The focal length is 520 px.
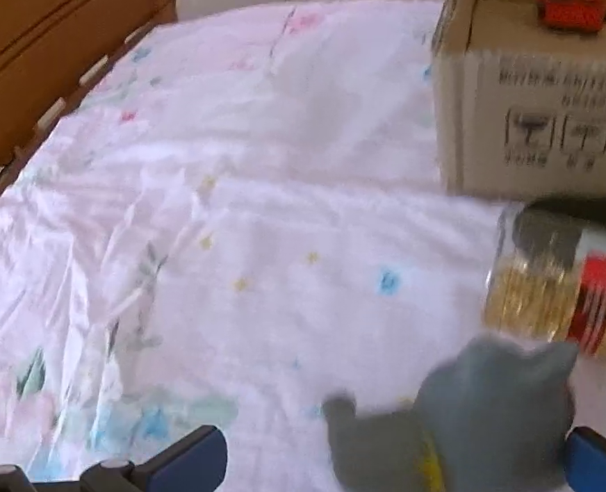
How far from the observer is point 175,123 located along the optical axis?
0.34 meters

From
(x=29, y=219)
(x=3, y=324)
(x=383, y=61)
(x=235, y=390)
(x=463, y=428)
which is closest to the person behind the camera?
(x=463, y=428)

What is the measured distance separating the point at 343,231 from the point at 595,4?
251 millimetres

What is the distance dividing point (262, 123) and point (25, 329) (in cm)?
17.8

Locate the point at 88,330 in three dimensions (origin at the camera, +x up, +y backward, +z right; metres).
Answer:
(-0.036, -0.227, -0.102)

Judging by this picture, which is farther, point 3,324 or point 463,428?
point 3,324

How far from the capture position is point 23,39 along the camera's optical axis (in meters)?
0.45

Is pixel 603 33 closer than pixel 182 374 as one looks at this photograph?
No

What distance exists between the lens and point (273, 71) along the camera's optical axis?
1.165ft

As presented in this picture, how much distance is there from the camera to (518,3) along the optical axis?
1.178 feet

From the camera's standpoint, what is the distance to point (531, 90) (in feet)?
0.59

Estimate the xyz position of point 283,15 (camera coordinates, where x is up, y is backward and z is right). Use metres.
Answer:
(0.203, -0.427, -0.024)

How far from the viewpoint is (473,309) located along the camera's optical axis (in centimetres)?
19.3

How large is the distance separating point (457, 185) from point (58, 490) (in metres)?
0.20

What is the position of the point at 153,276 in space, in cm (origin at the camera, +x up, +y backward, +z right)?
(-1.3, -24.0, -7.2)

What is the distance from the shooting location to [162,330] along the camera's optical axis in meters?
0.22

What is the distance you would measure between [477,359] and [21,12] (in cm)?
55.2

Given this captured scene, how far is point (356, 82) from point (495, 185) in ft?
0.46

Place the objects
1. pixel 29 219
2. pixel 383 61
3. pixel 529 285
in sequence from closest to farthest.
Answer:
pixel 529 285, pixel 29 219, pixel 383 61

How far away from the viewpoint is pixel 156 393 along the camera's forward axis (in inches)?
7.77

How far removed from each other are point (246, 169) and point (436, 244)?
0.11 meters

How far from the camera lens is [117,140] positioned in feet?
1.12

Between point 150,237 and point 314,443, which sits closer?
point 314,443
